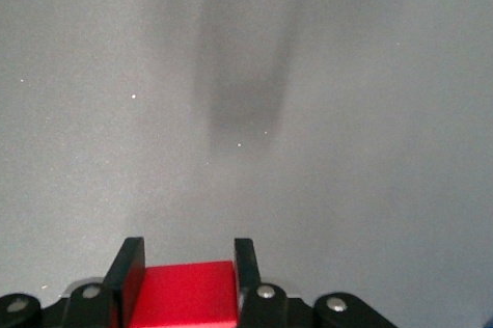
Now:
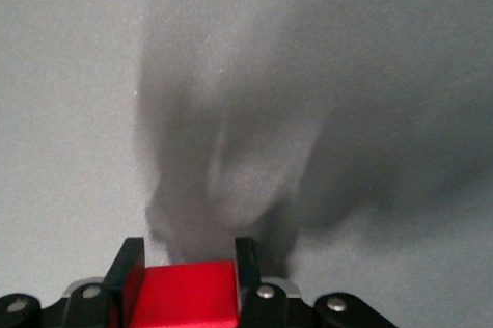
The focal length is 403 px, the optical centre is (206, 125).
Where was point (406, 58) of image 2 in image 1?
hidden
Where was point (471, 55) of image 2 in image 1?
hidden
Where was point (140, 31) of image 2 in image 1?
hidden
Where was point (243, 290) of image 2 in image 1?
on the gripper
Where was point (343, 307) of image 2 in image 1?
on the gripper
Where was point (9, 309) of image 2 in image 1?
on the gripper
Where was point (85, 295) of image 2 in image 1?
on the gripper
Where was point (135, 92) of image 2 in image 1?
out of view
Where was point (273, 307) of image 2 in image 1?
on the gripper
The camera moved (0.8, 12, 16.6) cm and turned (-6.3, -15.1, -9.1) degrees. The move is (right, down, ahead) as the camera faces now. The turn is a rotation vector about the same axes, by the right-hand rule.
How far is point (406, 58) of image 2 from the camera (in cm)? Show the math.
In image 1: hidden, so can't triangulate
Depth by eye ~ 11.5 cm
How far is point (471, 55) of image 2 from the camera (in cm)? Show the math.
In image 1: hidden, so can't triangulate
Depth by eye ~ 11.0 cm
